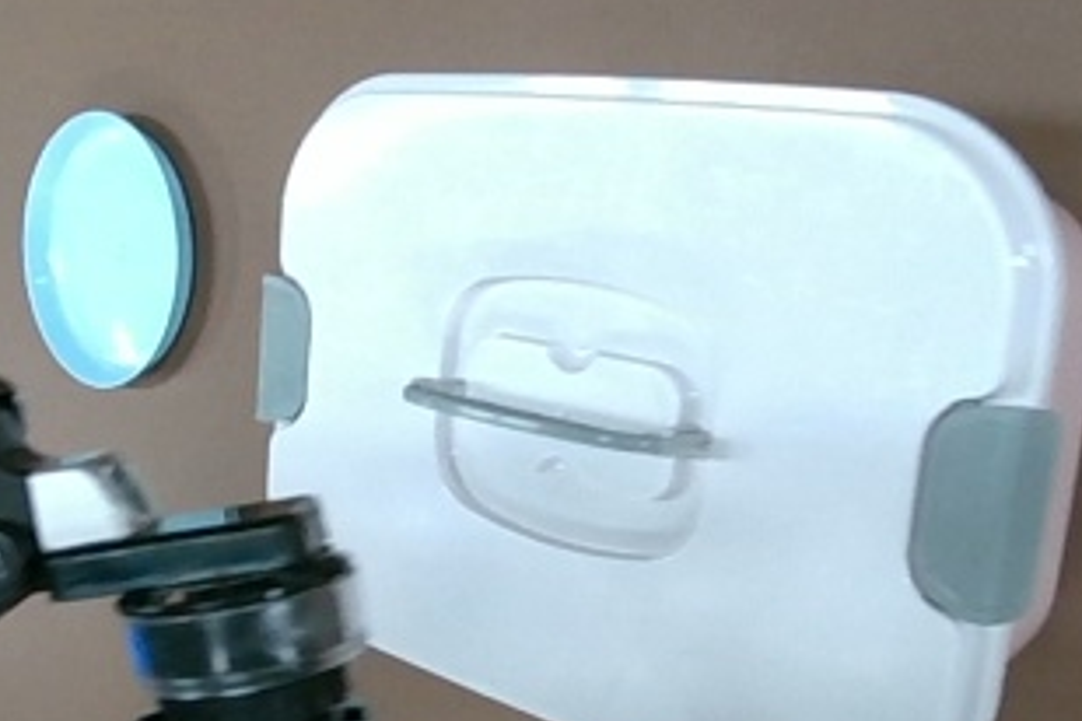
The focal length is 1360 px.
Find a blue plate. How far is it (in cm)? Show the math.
Position in the image: (106, 211)
Endpoints: (108, 113), (108, 386)
Size in pixels = 386 - 113 = 273 px
Real size ≈ 18.0 cm
Depth = focal length · real size / size in pixels = 1360 · 18.0 / 273 = 89.7 cm
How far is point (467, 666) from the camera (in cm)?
53.8
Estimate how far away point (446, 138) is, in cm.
51.5
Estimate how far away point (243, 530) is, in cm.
19.0
